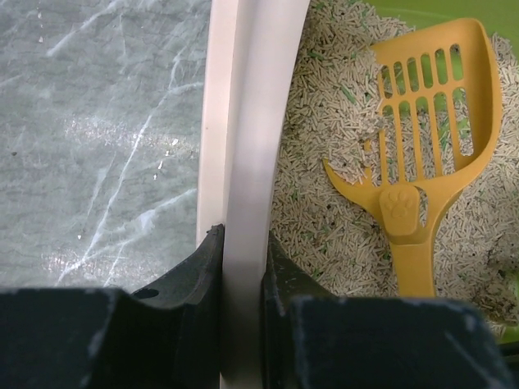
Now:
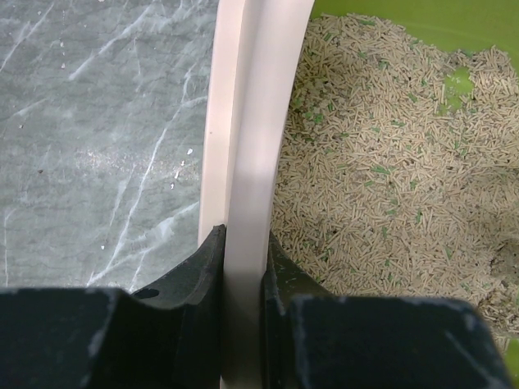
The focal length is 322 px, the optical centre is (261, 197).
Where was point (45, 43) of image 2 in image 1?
[21, 13]
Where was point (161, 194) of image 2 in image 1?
[142, 185]
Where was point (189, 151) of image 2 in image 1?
[175, 141]
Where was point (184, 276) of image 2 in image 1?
on the gripper
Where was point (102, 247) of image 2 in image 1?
[79, 236]
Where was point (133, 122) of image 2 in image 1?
[115, 107]
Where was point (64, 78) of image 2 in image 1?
[41, 53]
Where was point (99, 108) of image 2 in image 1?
[79, 89]
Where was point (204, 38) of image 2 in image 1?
[196, 19]
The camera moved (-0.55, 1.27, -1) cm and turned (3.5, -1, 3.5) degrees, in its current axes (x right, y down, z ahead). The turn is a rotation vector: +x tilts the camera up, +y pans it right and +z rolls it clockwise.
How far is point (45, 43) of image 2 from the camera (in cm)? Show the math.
Match in image 1: (21, 13)
Lens distortion: small
With the camera's turn undone = (21, 13) rotated by (-3.5, 1, -3.5) degrees = (27, 54)
Shift in x = 27 - 45 = -18 px
Pixels from centre = 27 - 261 = -234 px
Depth = (focal length × move right - pixels from centre × move ahead) / shift = (322 × (-0.55) - (-234) × (-1)) / (-18) = (-177.1 - 234) / (-18) = -411.1 / (-18) = 22.8 cm
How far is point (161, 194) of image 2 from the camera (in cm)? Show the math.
Match in image 1: (142, 185)
Lens distortion: small
With the camera's turn undone = (142, 185) rotated by (-3.5, 1, -3.5) degrees = (148, 212)
Shift in y = 212 - 194 = 18 px
Pixels from centre = 212 - 197 = 15 px
Depth = (focal length × move down - pixels from centre × move ahead) / shift = (322 × 1.27 - 15 × (-1)) / 18 = (408.94 - (-15)) / 18 = 423.94 / 18 = 23.6 cm
